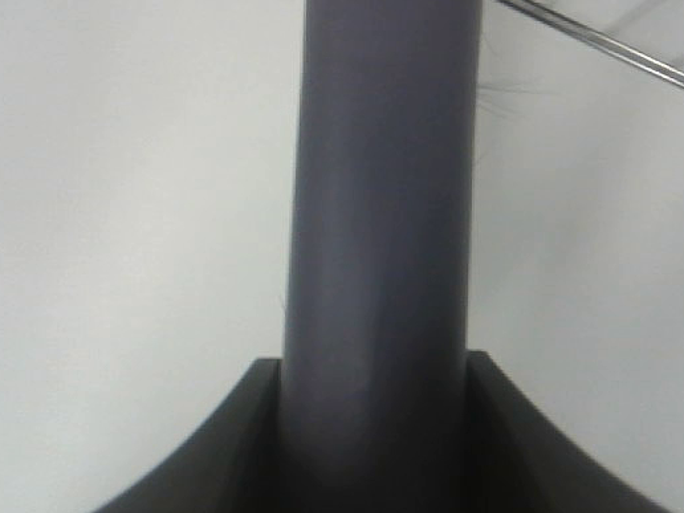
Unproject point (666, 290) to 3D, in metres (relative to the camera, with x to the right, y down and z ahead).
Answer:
(0.170, 0.018, 0.347)

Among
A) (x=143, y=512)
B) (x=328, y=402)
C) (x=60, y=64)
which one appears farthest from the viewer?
(x=60, y=64)

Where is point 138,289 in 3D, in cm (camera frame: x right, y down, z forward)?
(-9.9, 1.6, 33.0)

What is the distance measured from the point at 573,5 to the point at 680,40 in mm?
60

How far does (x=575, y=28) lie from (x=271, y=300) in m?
0.21

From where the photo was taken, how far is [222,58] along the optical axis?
326 mm

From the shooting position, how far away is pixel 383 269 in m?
0.10

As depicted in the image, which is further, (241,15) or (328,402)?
(241,15)

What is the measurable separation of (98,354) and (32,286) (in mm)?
45

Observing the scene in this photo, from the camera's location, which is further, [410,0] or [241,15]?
[241,15]

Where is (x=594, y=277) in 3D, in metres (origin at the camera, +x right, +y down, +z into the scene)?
(0.132, 0.011, 0.344)

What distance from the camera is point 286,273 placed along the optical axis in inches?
13.20

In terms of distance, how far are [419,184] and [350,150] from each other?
0.01 metres

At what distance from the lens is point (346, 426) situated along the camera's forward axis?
0.10 meters

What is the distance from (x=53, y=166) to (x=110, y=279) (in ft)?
0.20

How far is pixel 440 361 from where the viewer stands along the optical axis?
98 millimetres

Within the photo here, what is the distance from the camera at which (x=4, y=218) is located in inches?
12.76

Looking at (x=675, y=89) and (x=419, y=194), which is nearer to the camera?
(x=419, y=194)

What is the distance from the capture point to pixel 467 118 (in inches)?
4.00

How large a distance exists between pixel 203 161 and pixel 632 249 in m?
0.23

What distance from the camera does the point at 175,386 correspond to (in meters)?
0.33

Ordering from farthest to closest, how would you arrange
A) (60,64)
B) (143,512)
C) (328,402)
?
(60,64)
(328,402)
(143,512)

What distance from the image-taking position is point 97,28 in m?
0.32
